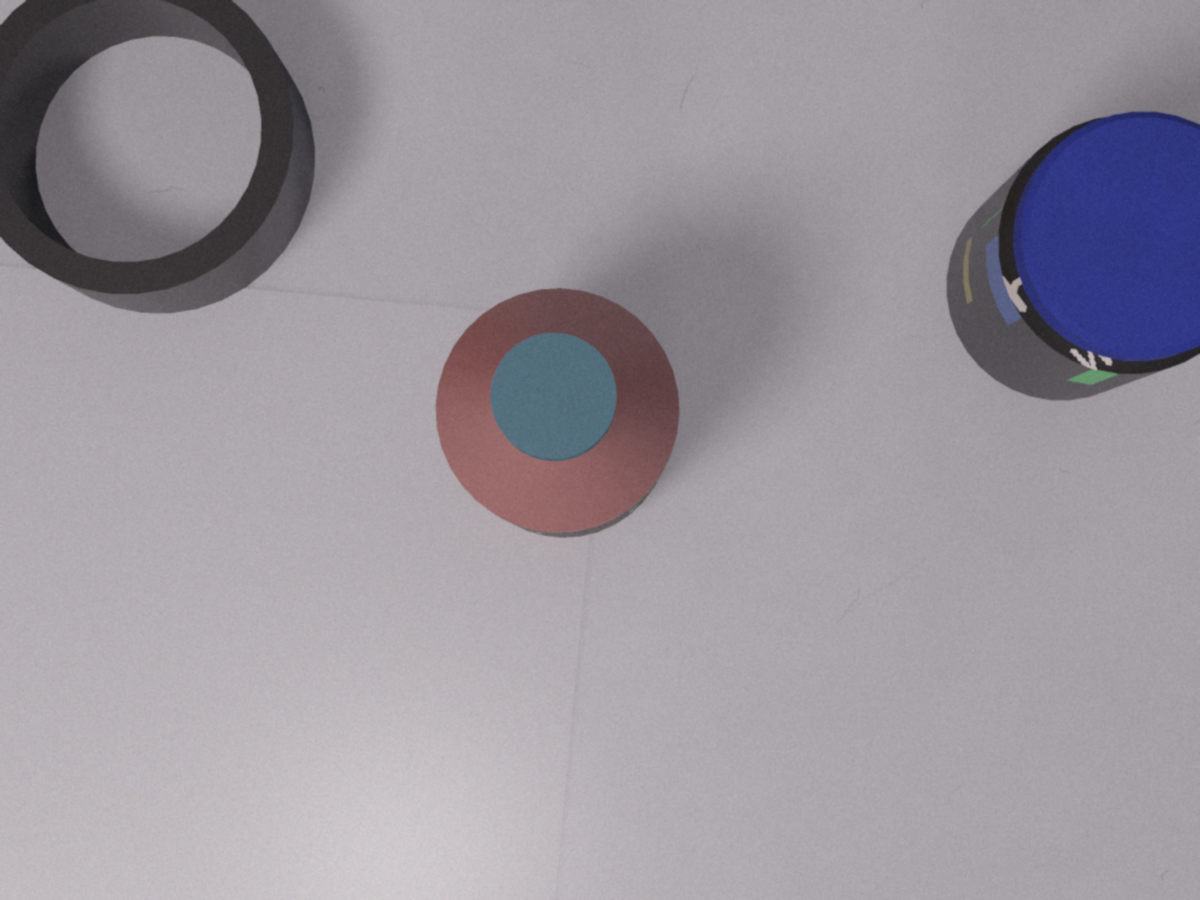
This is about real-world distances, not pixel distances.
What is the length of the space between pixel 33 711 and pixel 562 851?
0.164 m

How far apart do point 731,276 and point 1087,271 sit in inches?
5.67

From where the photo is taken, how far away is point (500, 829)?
682mm

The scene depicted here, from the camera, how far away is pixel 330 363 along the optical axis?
2.261 ft

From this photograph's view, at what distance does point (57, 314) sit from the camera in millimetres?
690

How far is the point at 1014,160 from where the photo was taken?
0.693m

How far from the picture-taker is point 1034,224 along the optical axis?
57.5 cm

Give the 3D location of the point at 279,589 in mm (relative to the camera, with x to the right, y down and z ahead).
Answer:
(-97, 42, 686)

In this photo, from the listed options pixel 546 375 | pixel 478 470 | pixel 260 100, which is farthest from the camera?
pixel 260 100

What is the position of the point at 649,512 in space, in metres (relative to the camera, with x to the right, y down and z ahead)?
(0.015, 0.019, 0.687)

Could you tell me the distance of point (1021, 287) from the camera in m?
0.591

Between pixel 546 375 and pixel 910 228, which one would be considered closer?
pixel 546 375

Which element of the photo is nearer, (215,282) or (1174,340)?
(1174,340)

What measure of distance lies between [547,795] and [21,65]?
0.263 meters

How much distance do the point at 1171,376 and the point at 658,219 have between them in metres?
0.163

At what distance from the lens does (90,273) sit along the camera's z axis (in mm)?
643

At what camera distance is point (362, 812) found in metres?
0.682
